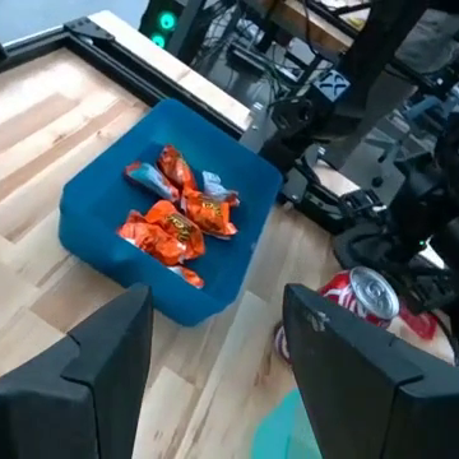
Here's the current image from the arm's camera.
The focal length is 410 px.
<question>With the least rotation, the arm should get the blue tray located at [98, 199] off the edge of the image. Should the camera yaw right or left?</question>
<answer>right</answer>
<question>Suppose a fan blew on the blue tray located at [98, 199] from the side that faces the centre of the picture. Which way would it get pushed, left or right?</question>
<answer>left</answer>
